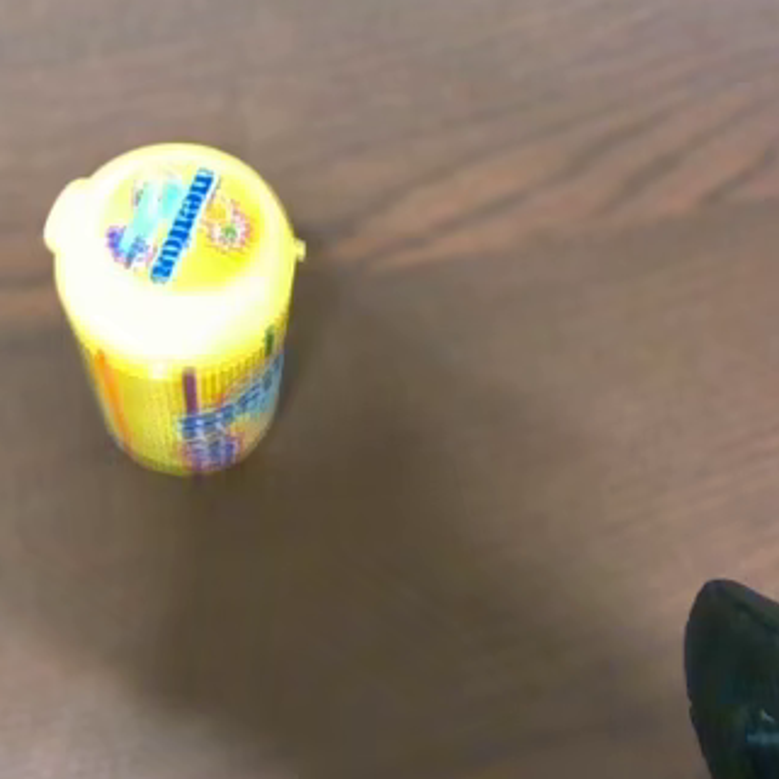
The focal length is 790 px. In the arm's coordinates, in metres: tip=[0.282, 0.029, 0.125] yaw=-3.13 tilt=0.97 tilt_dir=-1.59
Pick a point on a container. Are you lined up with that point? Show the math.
Container: at (178, 251)
Spot straight below the gripper: (271, 752)
Error right in the image ≈ -0.024 m
Error up in the image ≈ 0.092 m
Image right, in the arm's axes = (cos(yaw), sin(yaw)) = (cos(-3.13), sin(-3.13)) = (-1.000, -0.012)
Image up, in the arm's axes = (-sin(yaw), cos(yaw)) = (0.012, -1.000)
Move = error right × image right + error up × image up = -0.024 × (-1.000, -0.012) + 0.092 × (0.012, -1.000) = (0.025, -0.092) m
Target = tip + move = (0.282, 0.029) + (0.025, -0.092) = (0.307, -0.063) m
Length of the move = √(0.025² + (-0.092)²) = 0.095 m
Lined up (within 0.02 m)? 0.095 ≥ 0.02, so no
